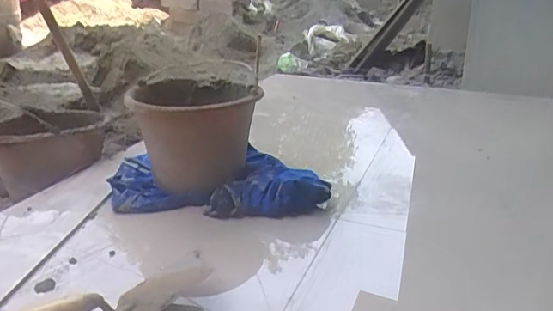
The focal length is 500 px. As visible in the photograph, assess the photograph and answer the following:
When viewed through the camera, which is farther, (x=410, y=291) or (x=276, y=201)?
(x=410, y=291)

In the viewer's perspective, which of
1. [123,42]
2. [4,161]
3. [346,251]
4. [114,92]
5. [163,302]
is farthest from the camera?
[123,42]

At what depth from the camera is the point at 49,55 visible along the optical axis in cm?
243.1

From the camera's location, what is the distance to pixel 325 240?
0.90m

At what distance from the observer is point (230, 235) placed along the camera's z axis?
905 mm

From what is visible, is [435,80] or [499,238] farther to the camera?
[435,80]

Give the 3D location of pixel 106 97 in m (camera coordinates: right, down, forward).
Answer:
(-0.768, -0.261, 2.249)

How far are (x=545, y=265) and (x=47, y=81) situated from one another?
2.04 meters

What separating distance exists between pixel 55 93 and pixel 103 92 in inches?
8.27

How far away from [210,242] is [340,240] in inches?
9.15

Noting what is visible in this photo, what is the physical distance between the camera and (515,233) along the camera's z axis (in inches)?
48.23

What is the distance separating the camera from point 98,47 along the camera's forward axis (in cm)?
260.4

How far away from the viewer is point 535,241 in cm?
113.2

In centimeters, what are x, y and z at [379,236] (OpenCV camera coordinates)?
(18.3, 14.4, 88.4)

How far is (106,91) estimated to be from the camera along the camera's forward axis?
7.470 ft

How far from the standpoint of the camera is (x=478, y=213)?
47.00 inches

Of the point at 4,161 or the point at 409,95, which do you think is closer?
the point at 4,161

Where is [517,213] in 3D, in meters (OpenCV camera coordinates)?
(0.579, 0.139, 1.200)

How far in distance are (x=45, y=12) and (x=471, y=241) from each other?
1.45 metres

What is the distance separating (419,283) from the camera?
1.18 meters

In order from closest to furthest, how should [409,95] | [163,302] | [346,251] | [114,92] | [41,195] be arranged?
[163,302]
[346,251]
[41,195]
[409,95]
[114,92]

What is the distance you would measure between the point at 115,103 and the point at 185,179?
133.6cm

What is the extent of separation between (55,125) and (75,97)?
1082 millimetres
